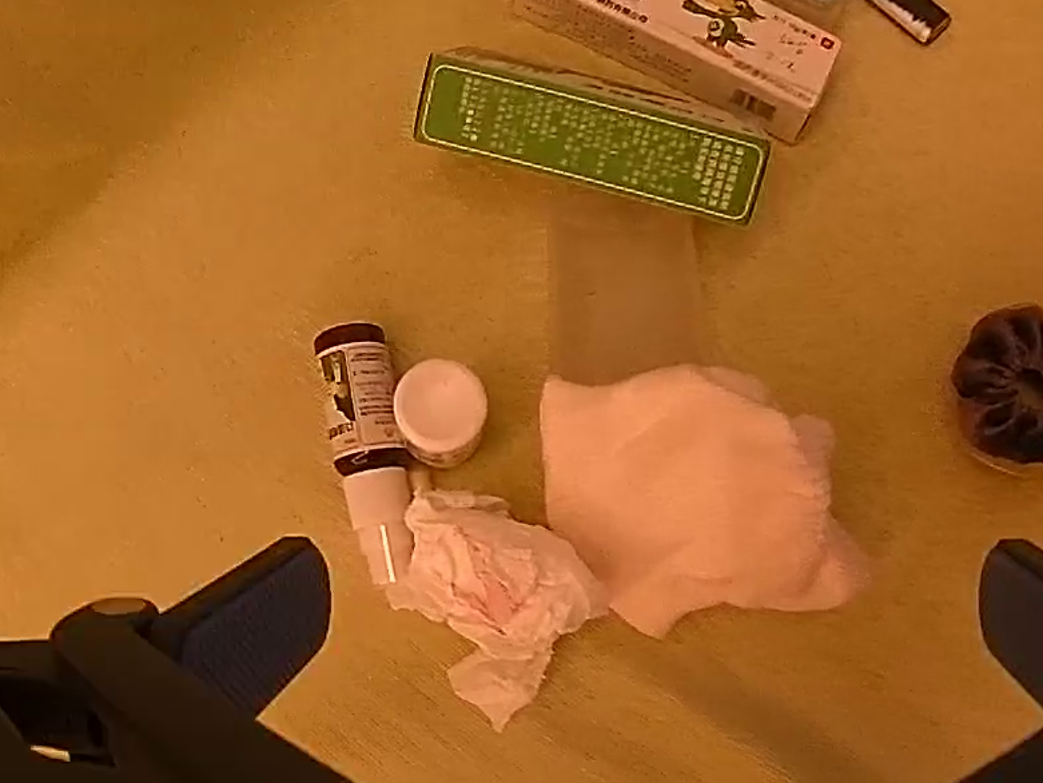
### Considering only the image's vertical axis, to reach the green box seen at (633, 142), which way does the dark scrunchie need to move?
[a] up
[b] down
a

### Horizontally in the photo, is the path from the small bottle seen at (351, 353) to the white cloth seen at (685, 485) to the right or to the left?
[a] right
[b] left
a

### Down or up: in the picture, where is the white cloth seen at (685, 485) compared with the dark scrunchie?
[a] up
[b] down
b

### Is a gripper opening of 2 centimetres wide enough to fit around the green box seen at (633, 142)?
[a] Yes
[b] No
b

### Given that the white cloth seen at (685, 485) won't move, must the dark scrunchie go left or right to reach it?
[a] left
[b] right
a

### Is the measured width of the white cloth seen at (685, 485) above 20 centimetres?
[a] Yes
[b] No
b

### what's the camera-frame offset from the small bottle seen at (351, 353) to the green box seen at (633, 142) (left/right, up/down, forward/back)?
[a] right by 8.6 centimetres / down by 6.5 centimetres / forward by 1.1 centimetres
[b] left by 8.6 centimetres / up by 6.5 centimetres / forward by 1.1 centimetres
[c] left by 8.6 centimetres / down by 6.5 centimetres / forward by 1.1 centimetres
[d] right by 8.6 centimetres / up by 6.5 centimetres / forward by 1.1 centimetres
d

